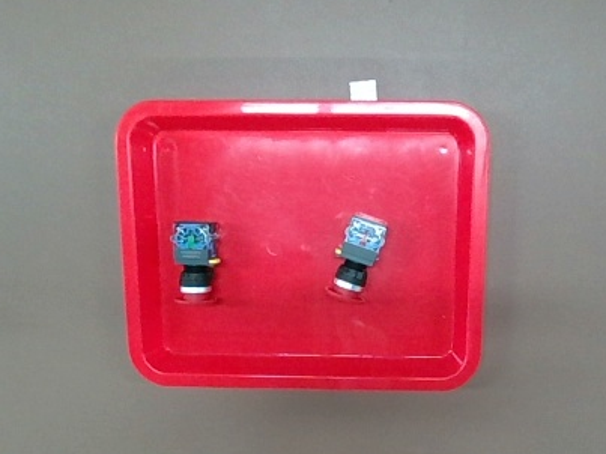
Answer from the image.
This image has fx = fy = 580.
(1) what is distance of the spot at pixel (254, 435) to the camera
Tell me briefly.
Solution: About 578 mm.
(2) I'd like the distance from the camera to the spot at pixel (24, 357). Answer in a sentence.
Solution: Its depth is about 601 mm.
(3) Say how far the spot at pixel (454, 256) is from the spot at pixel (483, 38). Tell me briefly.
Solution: Estimated: 198 mm.
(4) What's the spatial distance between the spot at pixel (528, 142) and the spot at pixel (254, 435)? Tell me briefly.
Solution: 389 mm
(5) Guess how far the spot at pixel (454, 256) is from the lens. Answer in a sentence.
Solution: Its depth is about 540 mm.
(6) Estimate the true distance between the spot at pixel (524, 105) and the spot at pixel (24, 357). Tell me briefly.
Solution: Roughly 541 mm.
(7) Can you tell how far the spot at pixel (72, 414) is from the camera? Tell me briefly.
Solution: 600 mm or so.
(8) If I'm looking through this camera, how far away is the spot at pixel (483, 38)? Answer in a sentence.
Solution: I'd say 524 mm.
